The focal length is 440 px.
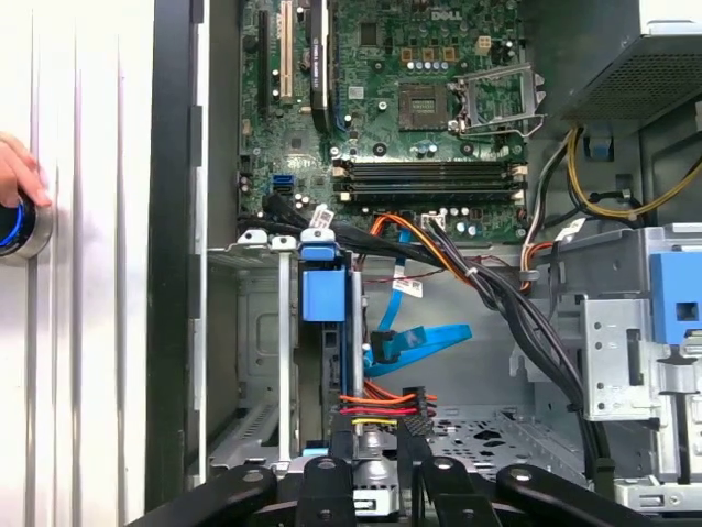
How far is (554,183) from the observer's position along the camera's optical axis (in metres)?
0.381

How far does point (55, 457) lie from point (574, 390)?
0.417 meters

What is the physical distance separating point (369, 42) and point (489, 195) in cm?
17.2

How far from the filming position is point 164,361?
0.206 m

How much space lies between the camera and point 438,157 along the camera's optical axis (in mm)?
374

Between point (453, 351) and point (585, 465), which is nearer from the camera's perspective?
point (585, 465)

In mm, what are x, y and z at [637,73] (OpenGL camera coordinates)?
(181, 121, -275)

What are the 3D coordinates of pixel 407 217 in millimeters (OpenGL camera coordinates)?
(44, 36, -339)

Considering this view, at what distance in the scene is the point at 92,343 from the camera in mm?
381

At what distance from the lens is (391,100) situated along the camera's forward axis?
1.242 ft

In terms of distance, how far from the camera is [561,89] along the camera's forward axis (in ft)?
1.064

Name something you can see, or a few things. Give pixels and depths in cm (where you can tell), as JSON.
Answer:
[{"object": "motherboard", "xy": [405, 108], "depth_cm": 37.6}, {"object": "round blue-lit button", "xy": [13, 229]}, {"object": "disk", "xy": [325, 329], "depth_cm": 22.9}]

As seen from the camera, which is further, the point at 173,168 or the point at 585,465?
the point at 585,465

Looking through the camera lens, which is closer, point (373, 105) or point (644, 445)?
point (644, 445)

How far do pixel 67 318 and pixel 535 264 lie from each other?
40.2cm

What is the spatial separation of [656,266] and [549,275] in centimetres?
9.6

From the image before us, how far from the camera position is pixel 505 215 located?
37.2cm

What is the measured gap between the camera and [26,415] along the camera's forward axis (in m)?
0.375
